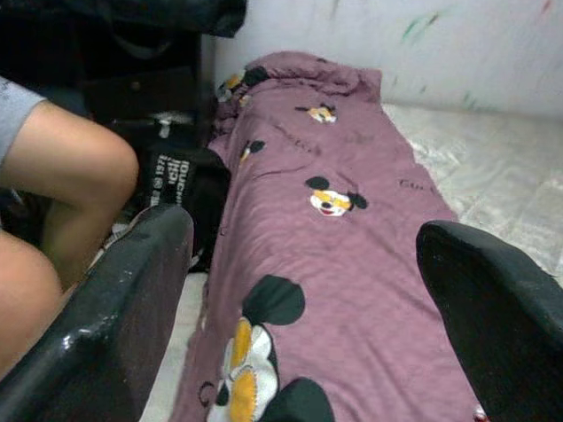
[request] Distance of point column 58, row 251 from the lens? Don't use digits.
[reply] sixty-seven centimetres
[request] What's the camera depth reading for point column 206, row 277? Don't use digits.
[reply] one hundred eleven centimetres
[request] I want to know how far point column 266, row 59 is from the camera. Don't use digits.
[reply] one hundred twenty-five centimetres
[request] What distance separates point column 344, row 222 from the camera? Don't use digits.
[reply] seventy-one centimetres
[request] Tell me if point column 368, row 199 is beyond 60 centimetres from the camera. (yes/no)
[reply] yes
